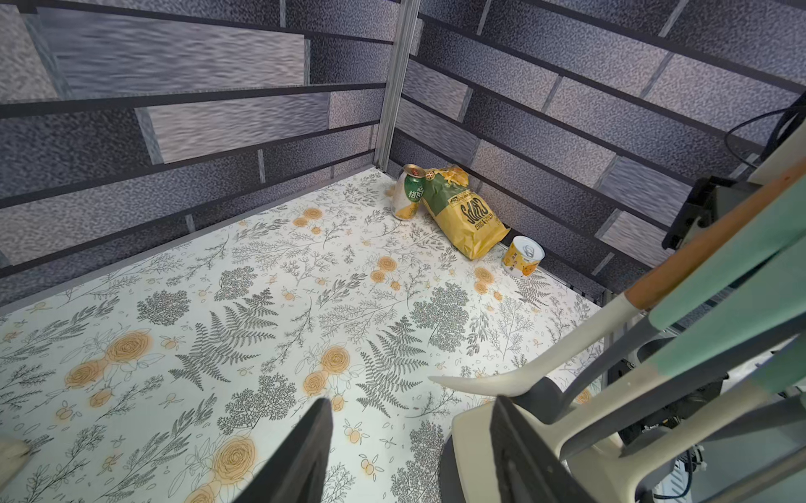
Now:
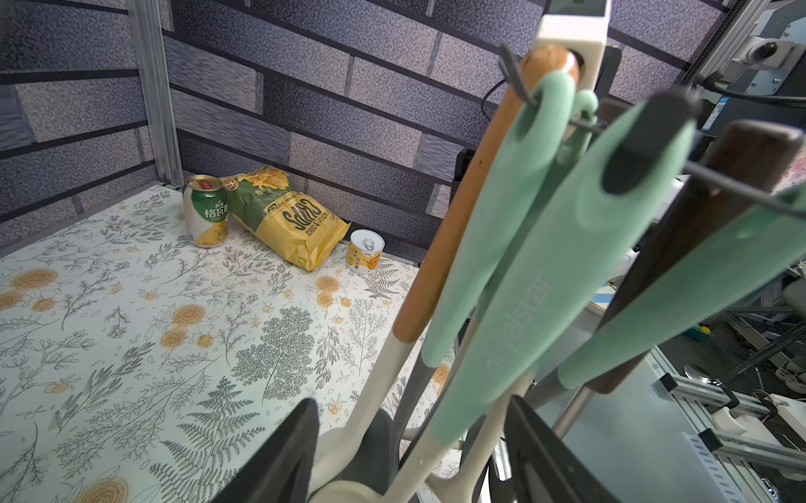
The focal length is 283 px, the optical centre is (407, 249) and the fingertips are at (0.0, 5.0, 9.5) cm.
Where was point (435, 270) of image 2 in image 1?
[692, 255]
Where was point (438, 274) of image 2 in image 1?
[694, 259]
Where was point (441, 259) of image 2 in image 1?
[704, 249]
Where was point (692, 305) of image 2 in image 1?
out of view
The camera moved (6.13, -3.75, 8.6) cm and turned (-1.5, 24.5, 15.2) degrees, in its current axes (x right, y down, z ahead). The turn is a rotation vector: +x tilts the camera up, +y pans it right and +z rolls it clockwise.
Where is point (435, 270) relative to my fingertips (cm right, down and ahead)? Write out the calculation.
Match in image 1: (692, 255)
Lens distortion: small
With the camera's turn undone = (692, 255) rotated by (1.5, -24.5, -15.2) degrees = (509, 204)
Disparity in x = 509 - 435 = 74 px
Pixels from centre = 509 - 407 = 102 px
Depth = (focal length * move right - pixels from centre * move ahead) / disparity = (283 * 6.13 - 102 * 8.6) / 74 = (1734.79 - 877.2) / 74 = 857.59 / 74 = 11.6 cm
Right of the camera = (x - centre x) * depth / focal length = (435 - 407) * 11.6 / 283 = 1.1 cm
Down from the camera = (y - centre y) * depth / focal length = (270 - 249) * 11.6 / 283 = 0.9 cm
From the fingertips = (right, down, depth) - fingertips = (1.1, 0.9, 11.6) - (0.0, 5.0, 9.5) = (1.1, -4.1, 2.1) cm
Would the fingertips close on that exact spot? no
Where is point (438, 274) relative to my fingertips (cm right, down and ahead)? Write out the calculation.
Match in image 1: (694, 259)
Lens distortion: small
With the camera's turn undone = (694, 259) rotated by (1.5, -24.5, -15.2) degrees = (510, 207)
Disparity in x = 510 - 438 = 72 px
Pixels from centre = 510 - 407 = 103 px
Depth = (focal length * move right - pixels from centre * move ahead) / disparity = (283 * 6.13 - 103 * 8.6) / 72 = (1734.79 - 885.8) / 72 = 848.99 / 72 = 11.8 cm
Right of the camera = (x - centre x) * depth / focal length = (438 - 407) * 11.8 / 283 = 1.3 cm
Down from the camera = (y - centre y) * depth / focal length = (274 - 249) * 11.8 / 283 = 1.0 cm
From the fingertips = (right, down, depth) - fingertips = (1.3, 1.0, 11.8) - (0.0, 5.0, 9.5) = (1.3, -4.0, 2.3) cm
Would the fingertips close on that exact spot? no
